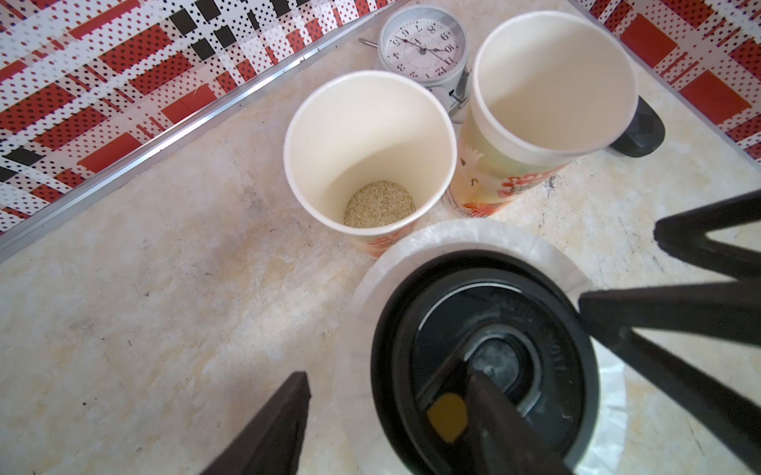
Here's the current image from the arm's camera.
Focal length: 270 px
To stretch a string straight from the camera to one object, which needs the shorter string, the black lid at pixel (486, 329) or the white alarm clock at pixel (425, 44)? The black lid
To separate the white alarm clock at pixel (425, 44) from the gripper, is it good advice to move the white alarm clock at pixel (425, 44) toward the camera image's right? Yes
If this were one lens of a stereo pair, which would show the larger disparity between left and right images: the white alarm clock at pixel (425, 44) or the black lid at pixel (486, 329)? The black lid
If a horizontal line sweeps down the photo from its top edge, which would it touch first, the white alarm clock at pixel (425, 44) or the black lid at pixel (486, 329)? The white alarm clock
